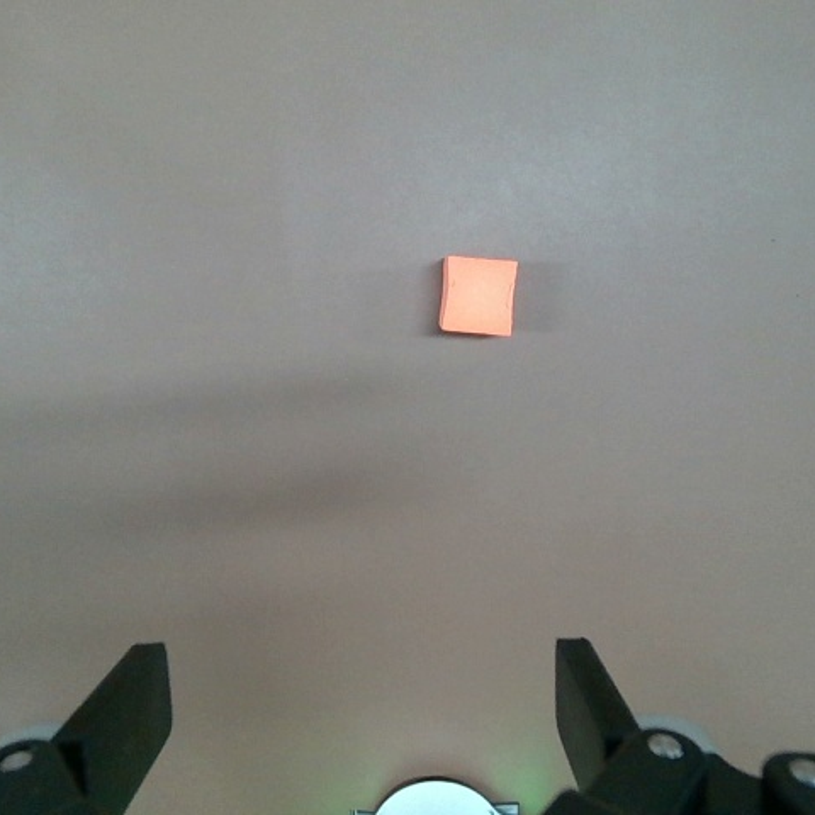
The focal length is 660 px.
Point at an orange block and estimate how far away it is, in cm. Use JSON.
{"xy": [479, 284], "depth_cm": 56.8}
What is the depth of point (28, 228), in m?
0.61
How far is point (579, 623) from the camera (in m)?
0.68
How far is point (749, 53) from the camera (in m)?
0.56
